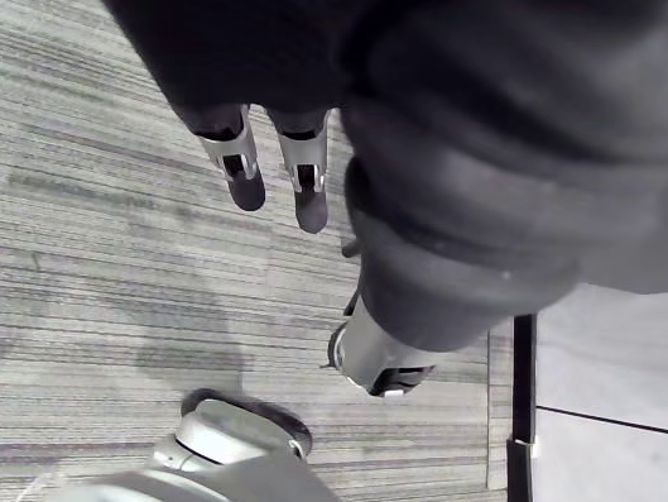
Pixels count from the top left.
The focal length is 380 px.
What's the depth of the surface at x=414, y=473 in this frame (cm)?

64.0 cm

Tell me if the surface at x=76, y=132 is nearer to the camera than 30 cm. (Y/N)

N

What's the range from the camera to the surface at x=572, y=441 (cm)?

66.5 cm

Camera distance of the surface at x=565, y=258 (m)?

0.063 m

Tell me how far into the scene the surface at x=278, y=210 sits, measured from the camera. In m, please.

0.615 m

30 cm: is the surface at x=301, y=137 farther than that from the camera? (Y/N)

N

